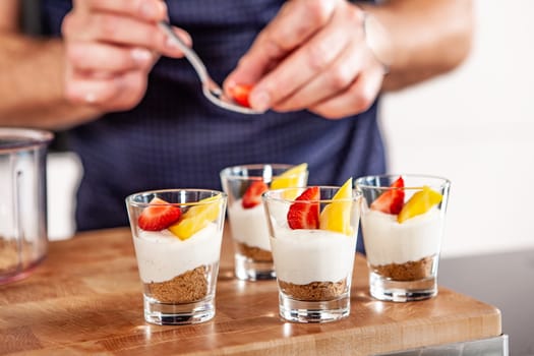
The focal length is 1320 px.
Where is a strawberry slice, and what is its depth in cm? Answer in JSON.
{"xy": [305, 210], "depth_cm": 79.1}
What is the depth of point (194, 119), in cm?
115.7
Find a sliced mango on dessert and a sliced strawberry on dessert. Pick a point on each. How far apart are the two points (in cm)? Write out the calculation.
Sliced mango on dessert: at (339, 212), depth ≈ 79.3 cm
Sliced strawberry on dessert: at (159, 216), depth ≈ 80.2 cm
Difference in the image plane ≈ 10.9 cm
Depth difference = 80.2 - 79.3 = 0.9 cm
Distance = √(difference in the image plane² + depth difference²) = √(10.9² + 0.9²) = 10.9 cm
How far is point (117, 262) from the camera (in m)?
0.956
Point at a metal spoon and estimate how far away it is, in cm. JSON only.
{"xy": [205, 77], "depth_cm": 105.7}
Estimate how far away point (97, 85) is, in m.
1.049
